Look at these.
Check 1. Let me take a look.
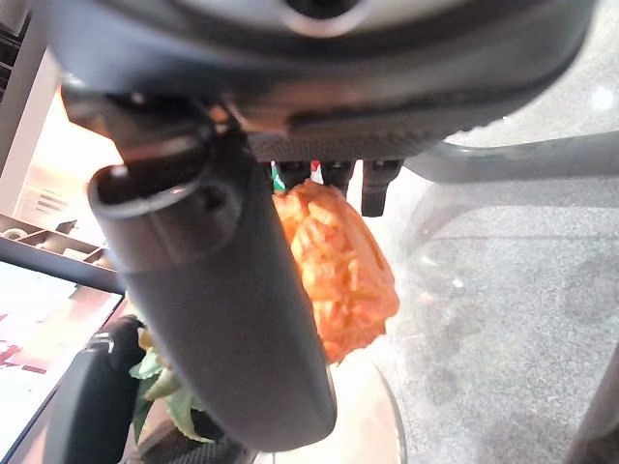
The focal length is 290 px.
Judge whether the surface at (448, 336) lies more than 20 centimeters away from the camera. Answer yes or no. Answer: Yes
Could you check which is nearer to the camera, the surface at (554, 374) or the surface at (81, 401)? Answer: The surface at (81, 401)
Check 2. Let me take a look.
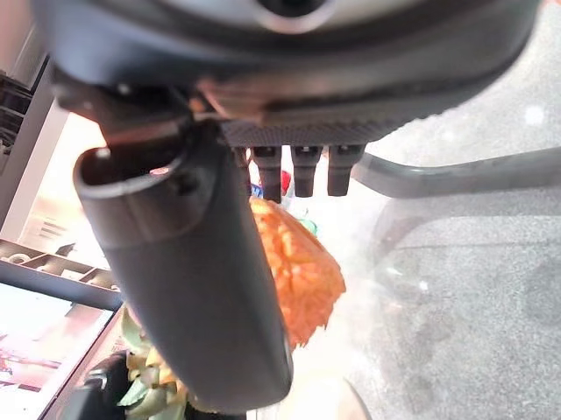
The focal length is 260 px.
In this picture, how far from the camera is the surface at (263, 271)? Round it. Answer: ~7 centimeters
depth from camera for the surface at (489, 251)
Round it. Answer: ~49 centimeters
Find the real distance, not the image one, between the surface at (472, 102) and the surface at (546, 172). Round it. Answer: ~28 centimeters
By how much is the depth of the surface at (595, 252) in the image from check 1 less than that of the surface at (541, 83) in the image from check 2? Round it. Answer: 9 centimeters
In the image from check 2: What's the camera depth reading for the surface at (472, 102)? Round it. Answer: ~63 centimeters
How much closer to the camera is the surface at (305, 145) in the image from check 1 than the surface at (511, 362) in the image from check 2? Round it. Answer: 34 centimeters
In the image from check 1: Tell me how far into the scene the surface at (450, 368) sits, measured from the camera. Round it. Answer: ~55 centimeters
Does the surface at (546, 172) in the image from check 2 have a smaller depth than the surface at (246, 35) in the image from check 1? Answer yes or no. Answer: No
